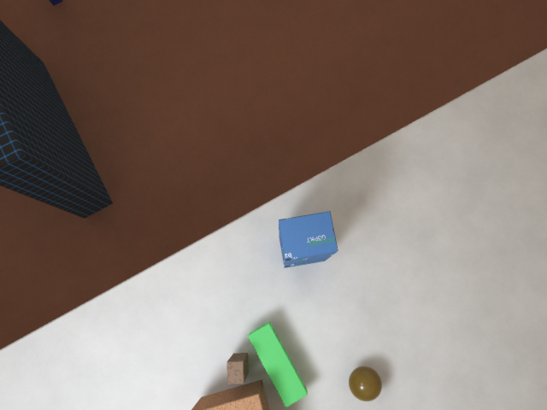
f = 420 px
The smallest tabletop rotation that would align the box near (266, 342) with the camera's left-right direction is 60 deg.
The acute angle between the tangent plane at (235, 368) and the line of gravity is 90 deg.
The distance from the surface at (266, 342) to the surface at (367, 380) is 11.2 centimeters.
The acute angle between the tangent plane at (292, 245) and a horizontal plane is 0 deg.
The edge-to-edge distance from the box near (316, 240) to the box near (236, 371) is 10.4 centimeters.
